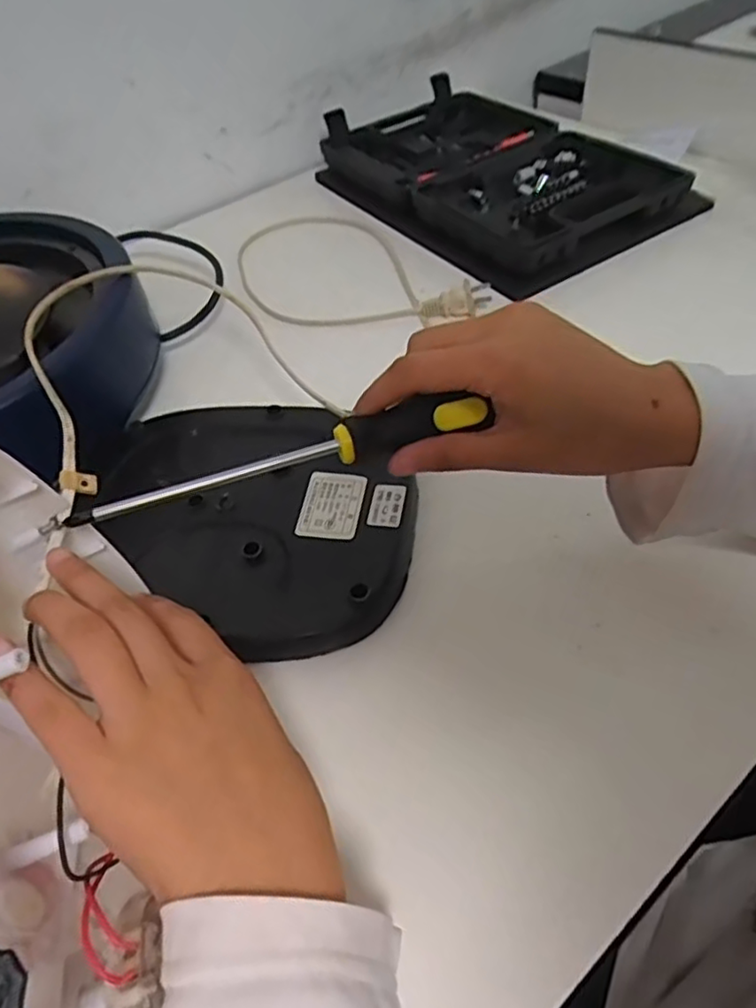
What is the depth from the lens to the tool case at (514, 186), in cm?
67.7
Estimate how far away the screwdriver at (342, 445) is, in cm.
29.1
